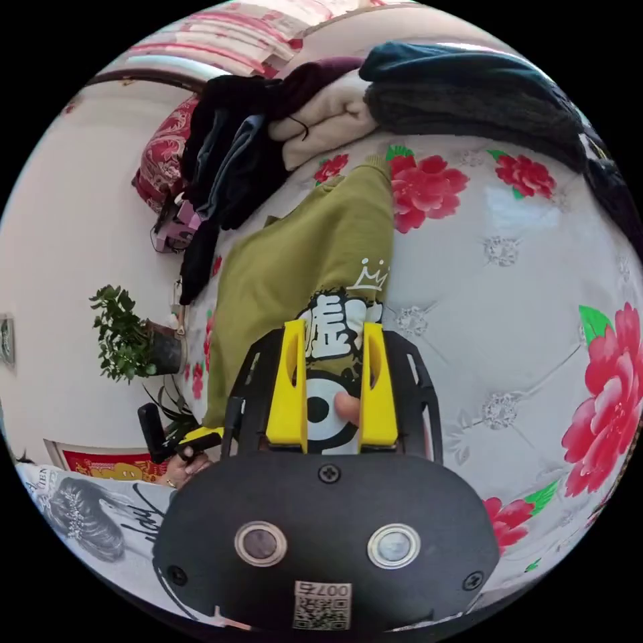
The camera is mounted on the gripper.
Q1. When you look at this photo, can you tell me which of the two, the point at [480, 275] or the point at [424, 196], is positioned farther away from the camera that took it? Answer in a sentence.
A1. The point at [424, 196] is deeper.

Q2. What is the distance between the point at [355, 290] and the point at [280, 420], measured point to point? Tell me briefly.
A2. Close to 10.2 cm.

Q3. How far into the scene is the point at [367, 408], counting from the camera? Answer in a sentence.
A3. That's 6.7 cm.

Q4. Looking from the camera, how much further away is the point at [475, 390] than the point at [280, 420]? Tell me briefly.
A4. About 3.9 cm further away.

